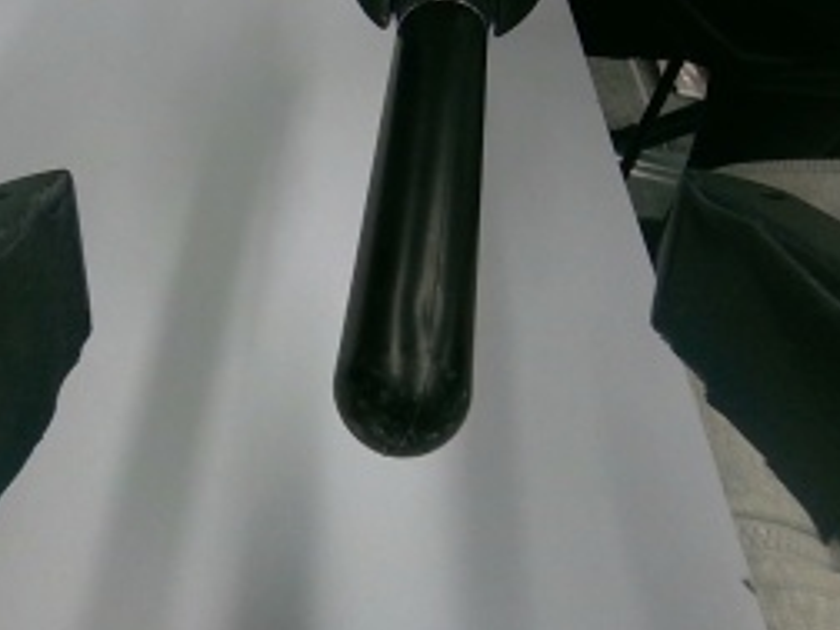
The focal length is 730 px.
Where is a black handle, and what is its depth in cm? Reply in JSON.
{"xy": [405, 348], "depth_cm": 7.8}
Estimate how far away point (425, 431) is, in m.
0.077
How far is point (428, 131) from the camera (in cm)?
10.1
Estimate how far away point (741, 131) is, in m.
0.407
